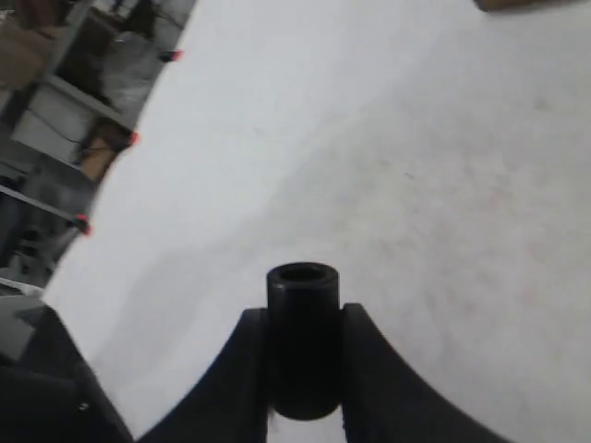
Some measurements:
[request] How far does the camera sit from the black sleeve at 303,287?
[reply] About 10.3 cm
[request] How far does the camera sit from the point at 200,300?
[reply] About 37.3 cm
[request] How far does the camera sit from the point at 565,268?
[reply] About 21.1 cm
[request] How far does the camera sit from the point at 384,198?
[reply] About 29.2 cm
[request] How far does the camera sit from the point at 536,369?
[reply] About 20.4 cm
